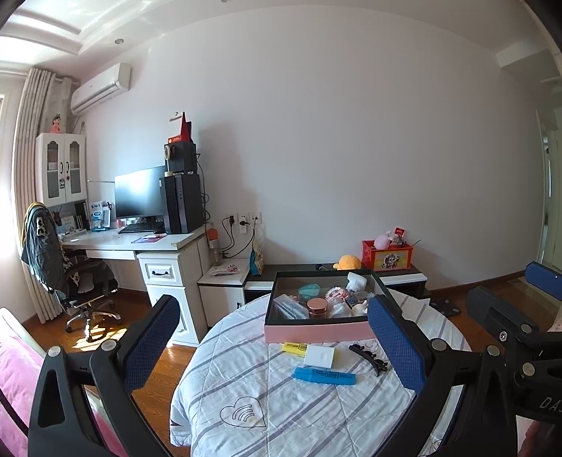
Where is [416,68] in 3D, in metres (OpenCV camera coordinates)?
(1.133, -1.318, 1.267)

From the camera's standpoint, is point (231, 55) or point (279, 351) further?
point (231, 55)

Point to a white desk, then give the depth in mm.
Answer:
[129,243], 1154 mm

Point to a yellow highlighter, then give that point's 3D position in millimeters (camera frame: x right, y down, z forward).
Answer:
(293, 347), at (24, 221, 383)

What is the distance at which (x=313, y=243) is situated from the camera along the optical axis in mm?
1602

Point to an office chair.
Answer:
(67, 279)

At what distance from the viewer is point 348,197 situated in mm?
1526

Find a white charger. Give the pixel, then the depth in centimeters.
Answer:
(318, 355), 34.0 centimeters

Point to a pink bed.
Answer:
[4,375]

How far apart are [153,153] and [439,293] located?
2712 mm

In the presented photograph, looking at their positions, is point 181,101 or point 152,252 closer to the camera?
point 152,252

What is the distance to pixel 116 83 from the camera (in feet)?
4.216

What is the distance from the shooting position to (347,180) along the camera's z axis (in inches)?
59.26

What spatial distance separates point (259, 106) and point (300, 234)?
37.84 inches

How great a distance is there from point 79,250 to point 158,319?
72.54 inches

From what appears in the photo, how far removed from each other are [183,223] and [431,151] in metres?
1.868

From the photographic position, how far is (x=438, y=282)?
160.4cm

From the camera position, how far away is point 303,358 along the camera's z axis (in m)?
0.364

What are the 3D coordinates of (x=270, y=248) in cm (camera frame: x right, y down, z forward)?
(-7.7, 14.6, 163.1)

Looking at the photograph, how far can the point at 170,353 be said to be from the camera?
1.183 metres

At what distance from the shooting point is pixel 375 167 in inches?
57.97

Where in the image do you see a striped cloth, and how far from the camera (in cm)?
(277, 412), 24.3 cm

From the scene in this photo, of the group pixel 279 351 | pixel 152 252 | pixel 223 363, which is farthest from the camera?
pixel 152 252
